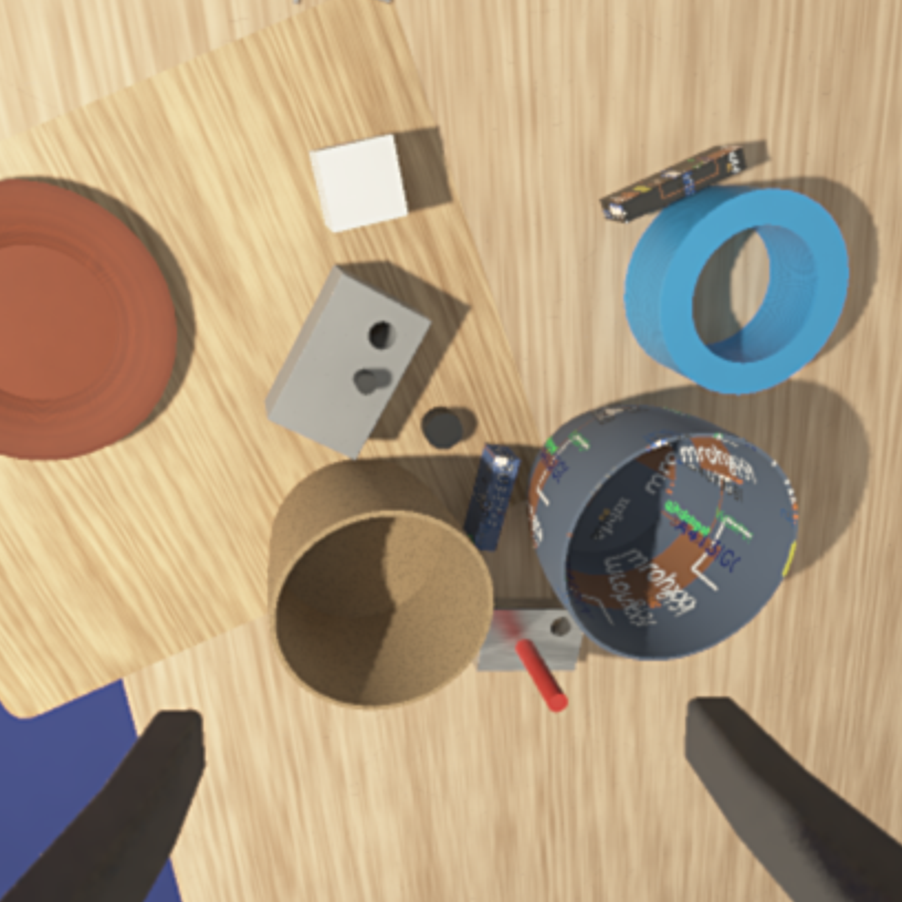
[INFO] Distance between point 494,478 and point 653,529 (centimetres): 13.1
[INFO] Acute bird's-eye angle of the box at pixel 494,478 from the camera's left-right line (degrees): 77
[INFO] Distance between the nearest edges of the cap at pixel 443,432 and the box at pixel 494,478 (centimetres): 2.1
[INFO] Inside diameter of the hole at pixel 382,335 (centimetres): 1.6
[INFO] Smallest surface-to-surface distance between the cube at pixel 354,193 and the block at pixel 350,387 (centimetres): 2.1
